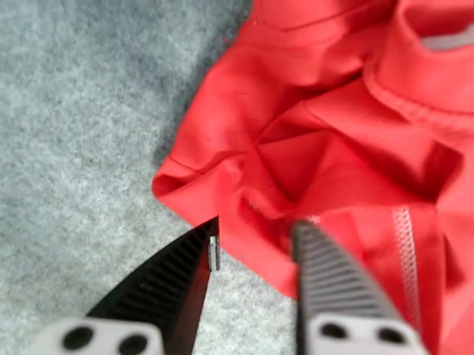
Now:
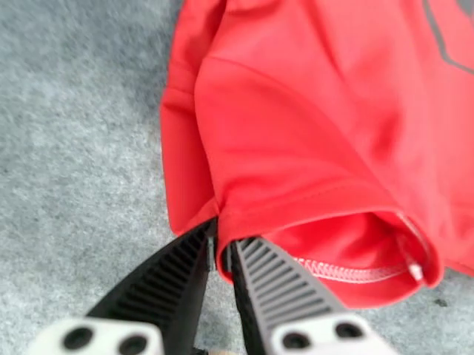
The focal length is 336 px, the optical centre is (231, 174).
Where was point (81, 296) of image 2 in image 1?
[11, 314]
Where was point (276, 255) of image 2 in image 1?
on the gripper
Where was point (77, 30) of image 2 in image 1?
[69, 40]
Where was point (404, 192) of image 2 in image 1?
hidden
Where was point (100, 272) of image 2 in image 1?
[38, 298]
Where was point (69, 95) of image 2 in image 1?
[41, 112]
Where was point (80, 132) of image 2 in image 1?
[46, 156]
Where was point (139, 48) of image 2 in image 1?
[146, 87]
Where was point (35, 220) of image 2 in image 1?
out of view
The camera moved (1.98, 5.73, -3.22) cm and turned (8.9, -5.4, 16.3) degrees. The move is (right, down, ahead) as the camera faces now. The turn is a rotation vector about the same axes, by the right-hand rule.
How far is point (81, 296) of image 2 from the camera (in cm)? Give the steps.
In image 1: (11, 314)
Lens distortion: small
Without the rotation = (11, 314) rotated by (-8.9, 5.4, -16.3) degrees = (92, 426)
Parallax in y = 426 − 296 = 130 px
Pixels from centre = 426 − 174 = 252 px
Depth = (focal length × move down − pixels from centre × move ahead) / parallax = (336 × 5.73 − 252 × (-3.22)) / 130 = (1925.28 − (-811.44)) / 130 = 2736.72 / 130 = 21.1 cm
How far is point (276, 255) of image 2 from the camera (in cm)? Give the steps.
In image 1: it moves with the camera, so can't triangulate
Depth by eye ≈ 10.3 cm
